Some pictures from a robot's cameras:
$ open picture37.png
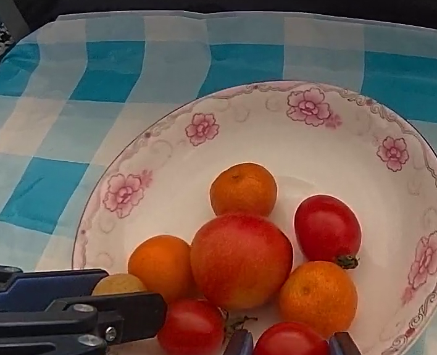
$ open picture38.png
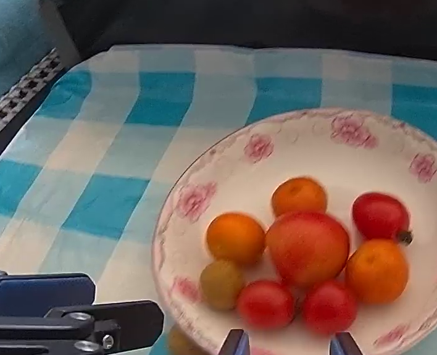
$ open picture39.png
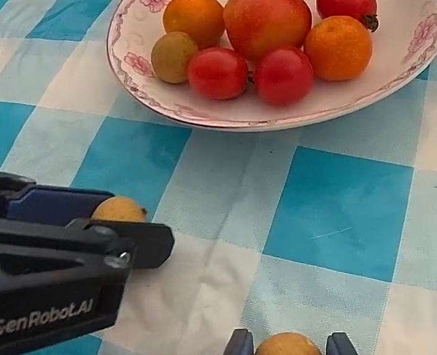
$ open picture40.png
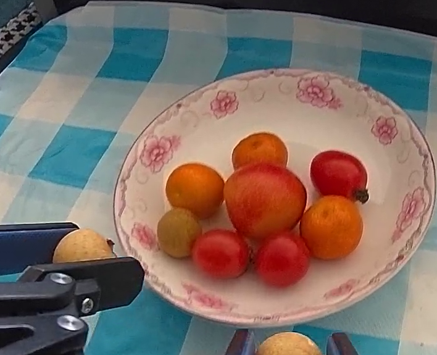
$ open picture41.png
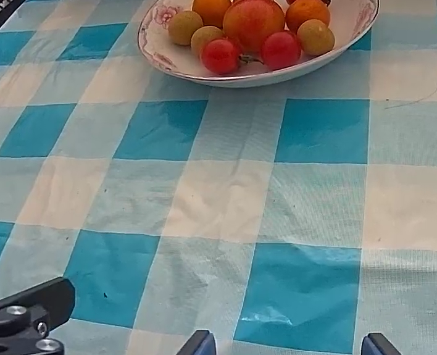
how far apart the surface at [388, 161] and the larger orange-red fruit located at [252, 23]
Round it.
14 cm
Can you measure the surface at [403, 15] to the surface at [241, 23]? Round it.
14 cm
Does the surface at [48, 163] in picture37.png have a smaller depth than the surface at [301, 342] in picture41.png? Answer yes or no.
No
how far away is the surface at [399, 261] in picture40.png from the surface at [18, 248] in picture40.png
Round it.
17 cm
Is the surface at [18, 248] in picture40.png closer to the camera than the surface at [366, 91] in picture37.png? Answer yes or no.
Yes
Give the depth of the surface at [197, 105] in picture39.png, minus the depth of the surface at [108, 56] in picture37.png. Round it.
-14 cm
